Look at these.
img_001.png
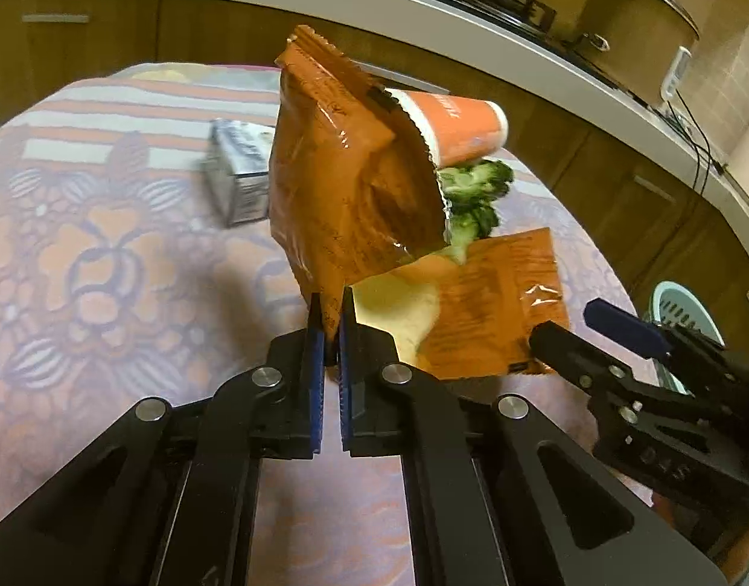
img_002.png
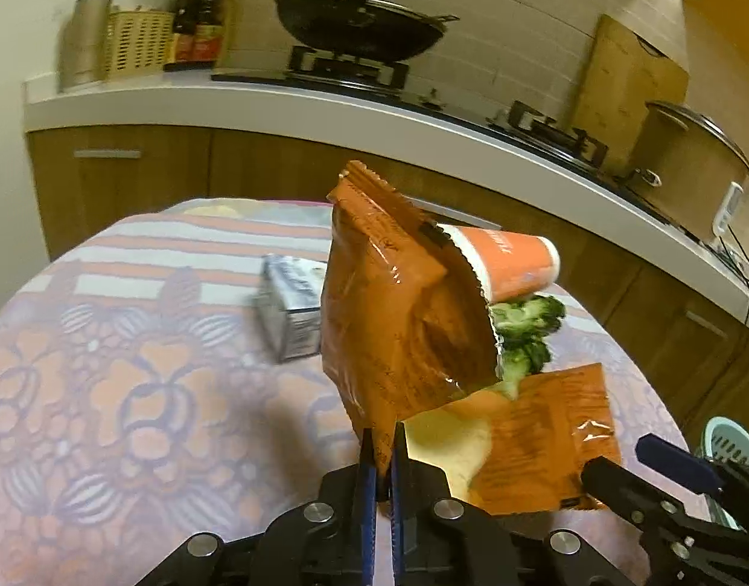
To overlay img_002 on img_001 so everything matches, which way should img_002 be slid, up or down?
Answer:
Up
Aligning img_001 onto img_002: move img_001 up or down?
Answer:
Down
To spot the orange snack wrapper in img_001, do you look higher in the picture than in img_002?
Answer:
Yes
